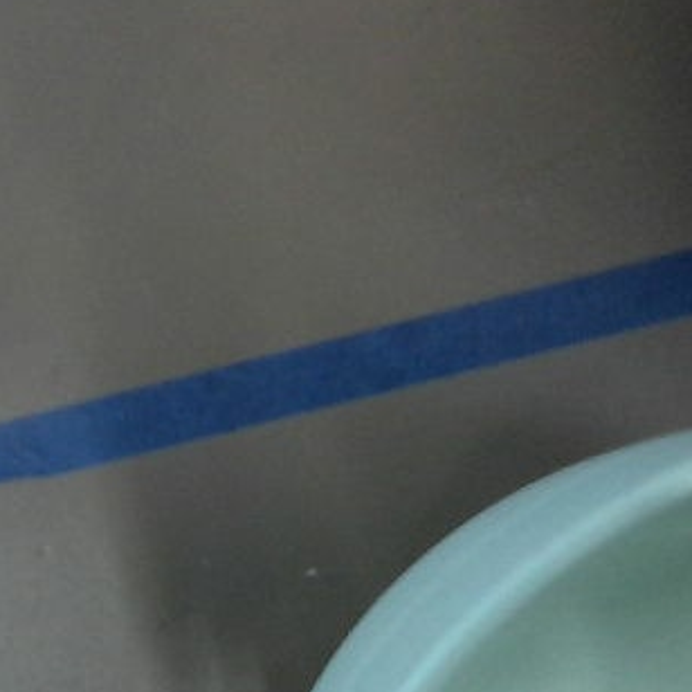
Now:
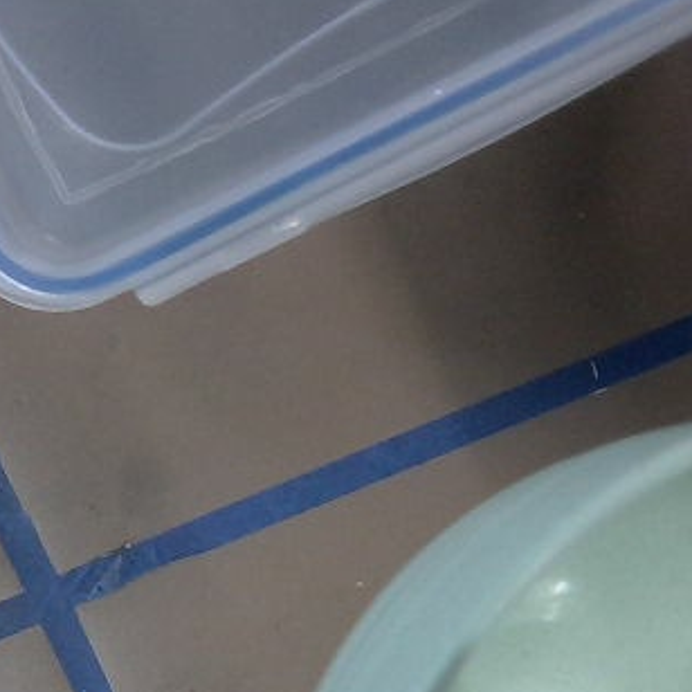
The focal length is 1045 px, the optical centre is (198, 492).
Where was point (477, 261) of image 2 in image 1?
[593, 29]
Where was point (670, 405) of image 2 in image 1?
out of view
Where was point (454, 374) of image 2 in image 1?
[527, 225]
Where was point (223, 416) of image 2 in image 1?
[116, 233]
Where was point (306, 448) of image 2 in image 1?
[254, 315]
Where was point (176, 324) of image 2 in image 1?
[53, 50]
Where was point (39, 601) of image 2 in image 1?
out of view
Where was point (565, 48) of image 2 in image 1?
out of view
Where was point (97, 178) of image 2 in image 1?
out of view
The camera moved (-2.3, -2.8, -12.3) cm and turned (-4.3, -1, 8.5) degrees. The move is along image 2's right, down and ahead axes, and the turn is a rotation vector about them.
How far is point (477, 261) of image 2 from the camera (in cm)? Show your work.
In image 1: (593, 29)
Lens distortion: small
With the camera's turn undone = (593, 29) rotated by (4.3, 1, -8.5) degrees = (548, -130)
Disparity in y = -130 − 261 = -391 px
Pixels from centre = -130 − 492 = -622 px
Depth = (focal length × move down − pixels from centre × move ahead) ÷ disparity = (1045 × (-2.8) − (-622) × (-12.3)) ÷ (-391) = (-2926 − 7650.6) ÷ (-391) = -10576.6 ÷ (-391) = 27.1 cm
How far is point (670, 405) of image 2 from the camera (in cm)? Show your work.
In image 1: out of view, so can't triangulate
Depth ≈ 28.4 cm
